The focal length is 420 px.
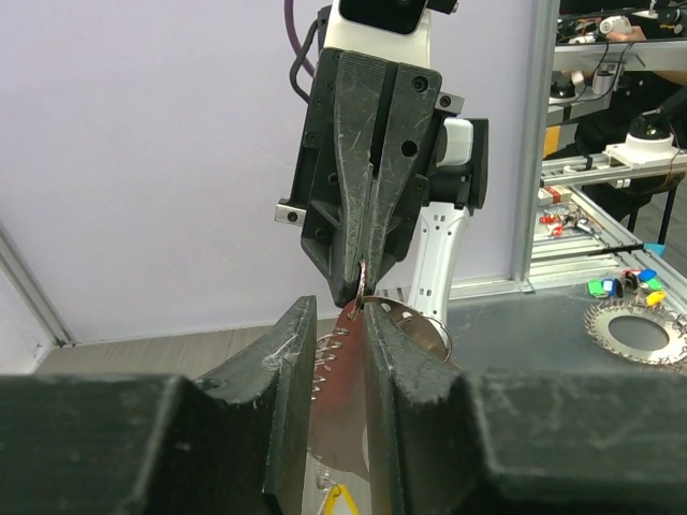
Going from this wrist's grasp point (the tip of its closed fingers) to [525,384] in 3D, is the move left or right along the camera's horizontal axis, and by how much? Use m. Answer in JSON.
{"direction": "right", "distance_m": 0.017}

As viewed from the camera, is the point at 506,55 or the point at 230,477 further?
the point at 506,55

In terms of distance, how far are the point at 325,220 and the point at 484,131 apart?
394 mm

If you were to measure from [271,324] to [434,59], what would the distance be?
0.599m

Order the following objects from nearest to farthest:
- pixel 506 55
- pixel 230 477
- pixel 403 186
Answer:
pixel 230 477, pixel 403 186, pixel 506 55

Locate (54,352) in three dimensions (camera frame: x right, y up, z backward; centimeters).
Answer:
(-61.8, -19.8, -88.5)

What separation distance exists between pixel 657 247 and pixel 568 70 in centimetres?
53.9

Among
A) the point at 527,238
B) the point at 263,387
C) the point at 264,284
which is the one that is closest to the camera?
the point at 263,387

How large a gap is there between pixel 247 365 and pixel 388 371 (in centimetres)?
2.9

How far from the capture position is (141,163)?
29.19 inches

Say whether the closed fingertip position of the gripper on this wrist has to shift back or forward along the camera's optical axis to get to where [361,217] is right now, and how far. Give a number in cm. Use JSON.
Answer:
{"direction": "forward", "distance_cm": 2.8}

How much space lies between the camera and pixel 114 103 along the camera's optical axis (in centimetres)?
68.6

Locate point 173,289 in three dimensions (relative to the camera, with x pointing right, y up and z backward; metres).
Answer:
(-0.360, -0.063, -0.884)

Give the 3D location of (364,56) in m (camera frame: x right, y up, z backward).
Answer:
(0.009, 0.094, -0.193)

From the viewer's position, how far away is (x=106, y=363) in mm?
830

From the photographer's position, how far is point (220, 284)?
2.886ft

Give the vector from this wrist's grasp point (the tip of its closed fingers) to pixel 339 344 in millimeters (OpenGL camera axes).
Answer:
(1, -15, -10)

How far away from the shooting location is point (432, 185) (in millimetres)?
564

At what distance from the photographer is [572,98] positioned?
85.0cm

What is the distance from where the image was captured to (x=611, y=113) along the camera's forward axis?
4.540ft

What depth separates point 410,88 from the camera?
196 millimetres

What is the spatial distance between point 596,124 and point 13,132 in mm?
1628

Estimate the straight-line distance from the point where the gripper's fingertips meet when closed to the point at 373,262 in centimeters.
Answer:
2.9

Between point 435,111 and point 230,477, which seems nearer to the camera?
point 230,477

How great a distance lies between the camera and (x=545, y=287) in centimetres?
83.7

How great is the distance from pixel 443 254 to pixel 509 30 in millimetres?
376
